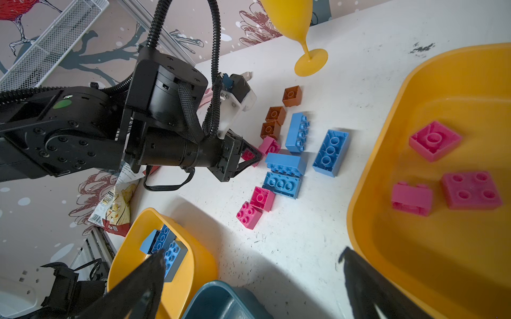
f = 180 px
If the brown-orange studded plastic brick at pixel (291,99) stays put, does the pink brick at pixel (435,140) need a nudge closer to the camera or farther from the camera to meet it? Farther
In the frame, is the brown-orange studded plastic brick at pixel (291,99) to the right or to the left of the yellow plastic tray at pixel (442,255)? Left
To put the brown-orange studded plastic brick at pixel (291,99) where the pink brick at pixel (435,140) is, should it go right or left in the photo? Right
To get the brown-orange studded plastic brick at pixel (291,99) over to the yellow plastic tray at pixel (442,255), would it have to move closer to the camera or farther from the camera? Closer
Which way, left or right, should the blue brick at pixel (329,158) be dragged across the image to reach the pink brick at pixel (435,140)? Right
